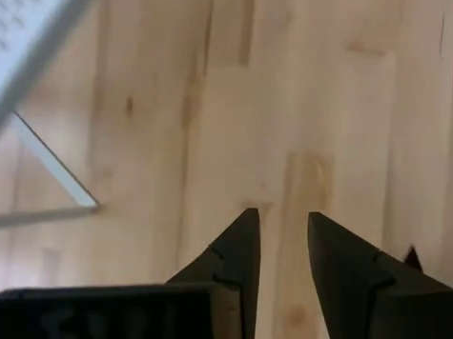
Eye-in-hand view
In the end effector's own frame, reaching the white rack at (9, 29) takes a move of 155 millimeters left, 72 millimeters up and 98 millimeters forward.
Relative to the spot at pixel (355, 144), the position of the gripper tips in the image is lower.
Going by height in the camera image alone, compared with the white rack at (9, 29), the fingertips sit lower.
